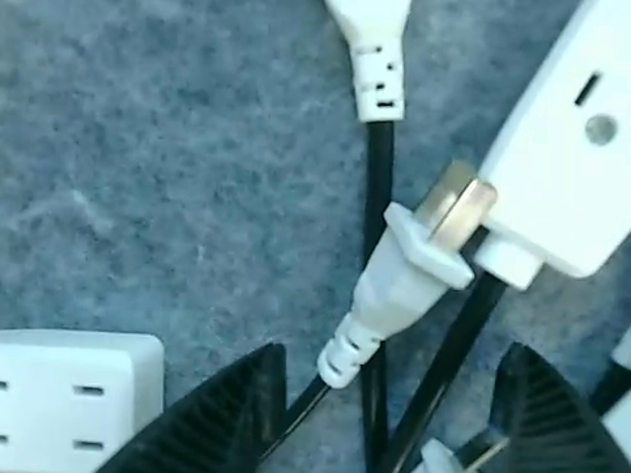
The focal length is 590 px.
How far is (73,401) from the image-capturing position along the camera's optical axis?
12.4cm

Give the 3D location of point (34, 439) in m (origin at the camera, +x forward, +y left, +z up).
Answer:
(0.126, 0.059, -0.043)

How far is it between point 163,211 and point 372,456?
0.240 ft

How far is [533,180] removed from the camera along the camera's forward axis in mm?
109

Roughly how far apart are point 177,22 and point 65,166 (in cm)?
4.2

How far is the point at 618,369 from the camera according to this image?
123mm

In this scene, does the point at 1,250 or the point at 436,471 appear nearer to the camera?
the point at 436,471

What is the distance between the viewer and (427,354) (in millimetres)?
132

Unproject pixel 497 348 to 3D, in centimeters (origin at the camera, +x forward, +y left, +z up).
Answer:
(12.9, -4.0, -2.5)

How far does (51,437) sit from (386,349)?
0.074 m

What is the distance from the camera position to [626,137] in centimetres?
10.6

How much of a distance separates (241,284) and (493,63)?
72mm

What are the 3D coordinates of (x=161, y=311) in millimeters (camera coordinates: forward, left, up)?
(138, 36, -17)

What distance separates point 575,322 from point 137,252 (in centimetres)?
9.9

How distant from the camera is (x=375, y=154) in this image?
0.413ft

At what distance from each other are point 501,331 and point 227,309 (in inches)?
2.42

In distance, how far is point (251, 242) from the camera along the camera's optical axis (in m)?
0.133

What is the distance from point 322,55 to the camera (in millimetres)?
127

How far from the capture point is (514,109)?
0.123 meters

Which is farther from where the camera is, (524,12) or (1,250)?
(1,250)
